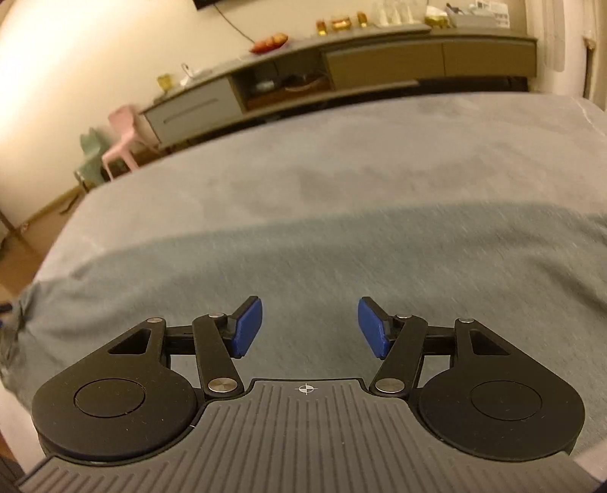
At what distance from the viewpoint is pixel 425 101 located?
34.0 cm

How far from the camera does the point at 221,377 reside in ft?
0.197

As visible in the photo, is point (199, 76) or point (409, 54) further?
point (199, 76)

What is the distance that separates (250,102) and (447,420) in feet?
5.051

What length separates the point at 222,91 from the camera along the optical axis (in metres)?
1.233

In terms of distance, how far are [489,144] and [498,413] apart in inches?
11.40

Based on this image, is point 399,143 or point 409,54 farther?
point 409,54

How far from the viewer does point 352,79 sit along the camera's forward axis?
1158mm

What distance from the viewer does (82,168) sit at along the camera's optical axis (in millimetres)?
1623

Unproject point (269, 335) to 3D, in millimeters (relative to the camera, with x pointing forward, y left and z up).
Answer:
(177, 27, -58)

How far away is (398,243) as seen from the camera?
0.196 meters

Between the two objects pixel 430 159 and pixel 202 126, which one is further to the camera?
pixel 202 126

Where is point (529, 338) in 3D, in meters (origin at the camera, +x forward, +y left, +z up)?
(0.122, -0.128, -0.054)

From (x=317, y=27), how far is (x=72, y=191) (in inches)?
107.93

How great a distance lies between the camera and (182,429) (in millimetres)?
45

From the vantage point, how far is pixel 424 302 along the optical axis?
6.39 inches

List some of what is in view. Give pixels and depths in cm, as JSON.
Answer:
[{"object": "grey-covered tabletop", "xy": [342, 152], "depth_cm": 29.6}, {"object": "long low sideboard", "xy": [379, 61], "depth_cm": 107.2}]

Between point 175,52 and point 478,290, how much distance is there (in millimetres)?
1929
